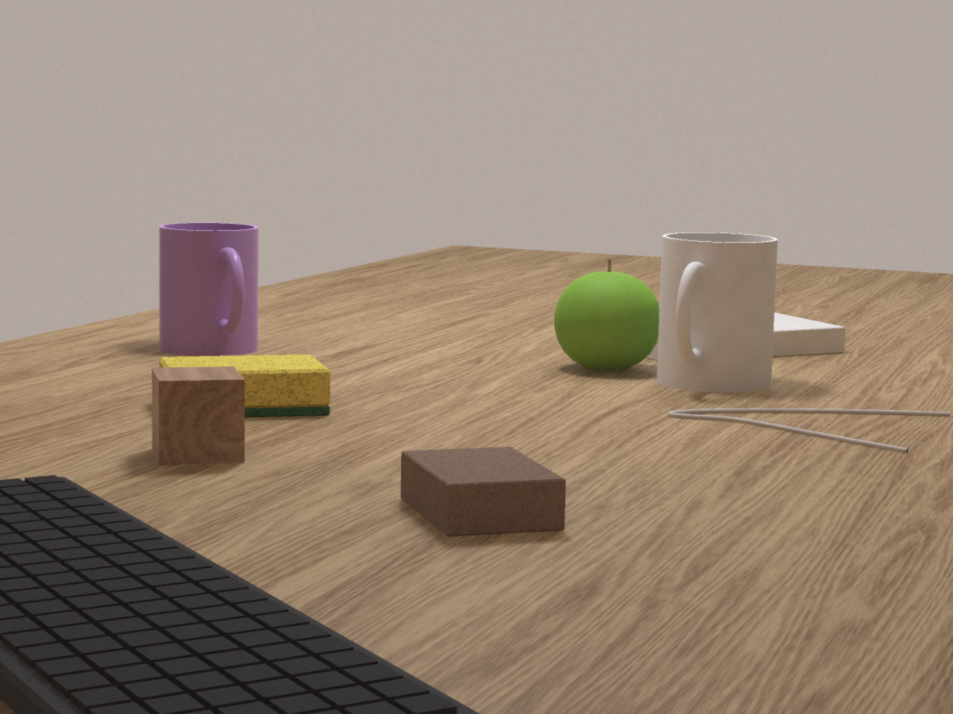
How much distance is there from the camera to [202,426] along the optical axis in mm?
1132

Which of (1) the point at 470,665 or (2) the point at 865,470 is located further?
(2) the point at 865,470

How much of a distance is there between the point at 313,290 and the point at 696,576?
3.722 feet

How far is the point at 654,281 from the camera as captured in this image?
7.079 feet

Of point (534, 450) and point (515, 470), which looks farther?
point (534, 450)

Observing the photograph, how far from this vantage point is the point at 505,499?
0.980m

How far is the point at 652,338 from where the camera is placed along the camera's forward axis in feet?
4.906

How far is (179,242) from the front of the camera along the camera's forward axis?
1536 mm

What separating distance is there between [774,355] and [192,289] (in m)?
0.476

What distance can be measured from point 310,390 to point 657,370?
301 millimetres

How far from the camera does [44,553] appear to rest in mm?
858

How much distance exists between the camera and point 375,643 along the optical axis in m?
0.793

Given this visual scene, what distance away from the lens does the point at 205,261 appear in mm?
1534

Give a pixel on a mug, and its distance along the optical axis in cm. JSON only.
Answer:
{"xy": [716, 312], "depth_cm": 141.9}

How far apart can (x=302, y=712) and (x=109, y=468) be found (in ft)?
1.601

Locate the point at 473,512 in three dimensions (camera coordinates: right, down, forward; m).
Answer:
(-0.001, 0.078, 0.976)

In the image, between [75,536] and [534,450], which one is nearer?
[75,536]

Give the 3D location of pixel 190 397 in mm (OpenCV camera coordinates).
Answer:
(-165, 23, 1128)
